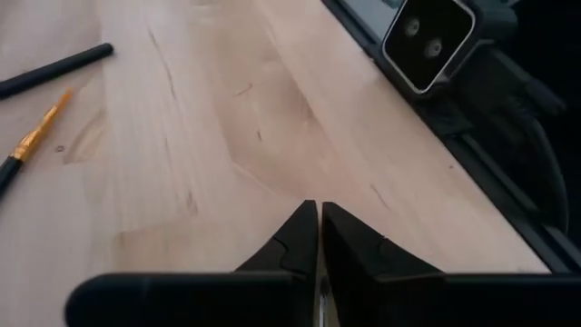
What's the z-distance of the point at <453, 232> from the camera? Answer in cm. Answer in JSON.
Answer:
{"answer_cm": 11.8}
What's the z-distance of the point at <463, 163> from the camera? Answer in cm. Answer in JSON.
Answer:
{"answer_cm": 13.7}
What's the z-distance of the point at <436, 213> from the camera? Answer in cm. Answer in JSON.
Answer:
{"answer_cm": 12.3}
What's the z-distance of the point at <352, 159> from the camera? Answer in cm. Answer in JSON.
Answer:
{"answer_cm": 13.4}
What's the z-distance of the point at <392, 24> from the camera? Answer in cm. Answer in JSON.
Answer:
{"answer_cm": 15.7}
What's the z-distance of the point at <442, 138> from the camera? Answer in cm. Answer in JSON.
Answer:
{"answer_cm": 14.4}
